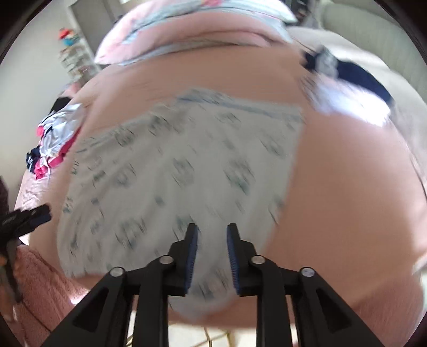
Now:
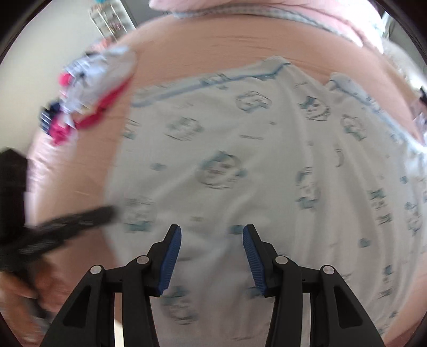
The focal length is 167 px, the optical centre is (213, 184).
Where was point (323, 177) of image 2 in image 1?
[203, 196]
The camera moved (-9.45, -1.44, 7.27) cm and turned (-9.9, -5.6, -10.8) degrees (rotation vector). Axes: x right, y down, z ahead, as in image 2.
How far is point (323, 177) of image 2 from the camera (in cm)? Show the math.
Match in image 1: (203, 196)
Lens distortion: too large to triangulate
Depth by eye ≈ 13.3 cm
